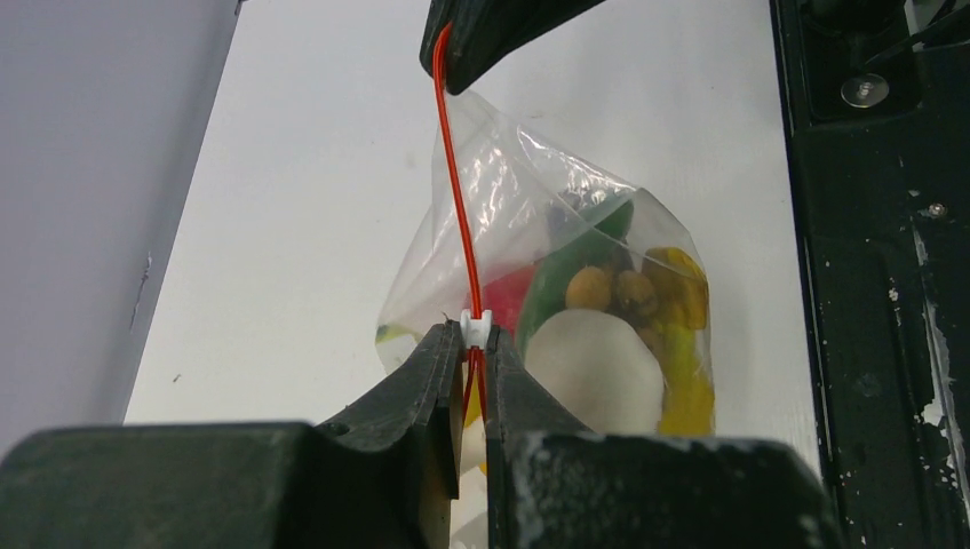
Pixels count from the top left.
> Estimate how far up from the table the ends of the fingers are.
I'd estimate 26.6 centimetres.
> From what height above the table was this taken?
It's 40.1 centimetres up.
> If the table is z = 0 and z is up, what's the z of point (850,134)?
Its height is 0.0 centimetres.
